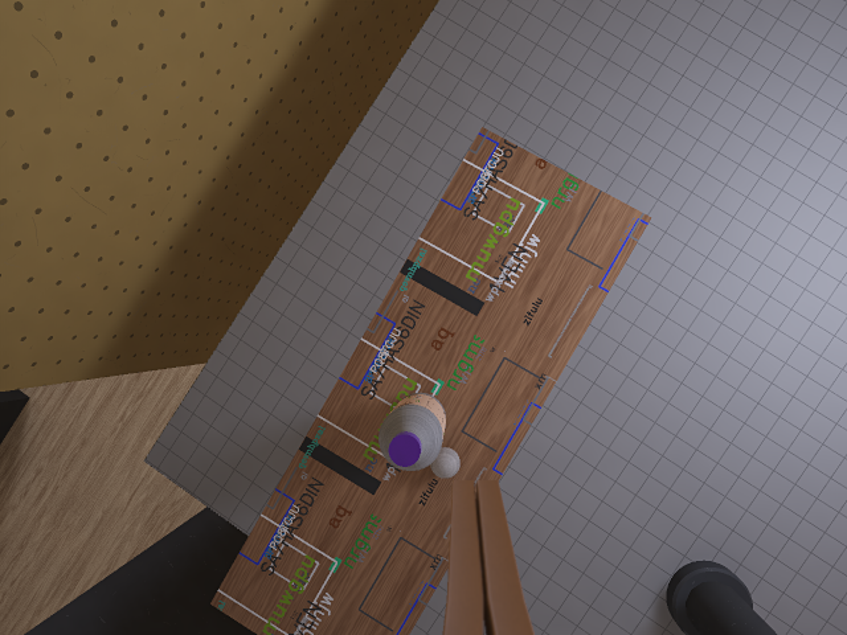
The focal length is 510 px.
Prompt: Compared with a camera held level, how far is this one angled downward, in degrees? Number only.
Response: 85

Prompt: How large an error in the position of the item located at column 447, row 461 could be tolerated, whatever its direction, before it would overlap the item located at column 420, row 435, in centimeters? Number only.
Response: 0.8

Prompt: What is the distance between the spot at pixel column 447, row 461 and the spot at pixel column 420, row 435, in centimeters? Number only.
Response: 12.2

